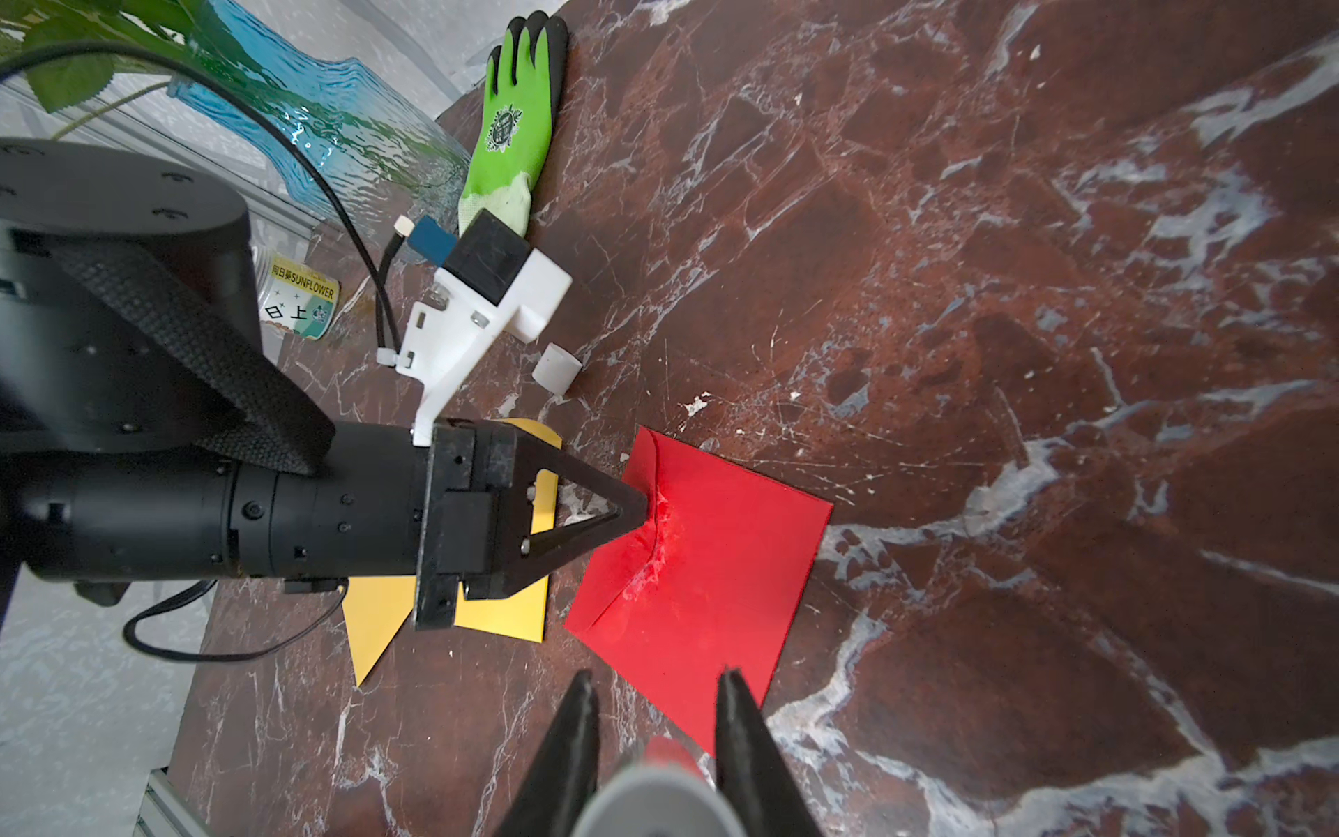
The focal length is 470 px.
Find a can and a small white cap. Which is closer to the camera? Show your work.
Can: pixel (295, 291), depth ≈ 56.1 cm
Small white cap: pixel (555, 370), depth ≈ 29.0 cm
Comparison: 29.0 < 56.1
Answer: small white cap
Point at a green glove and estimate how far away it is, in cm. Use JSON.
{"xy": [523, 82], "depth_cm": 40.7}
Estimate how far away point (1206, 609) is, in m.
0.132
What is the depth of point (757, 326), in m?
0.238
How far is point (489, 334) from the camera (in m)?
0.191
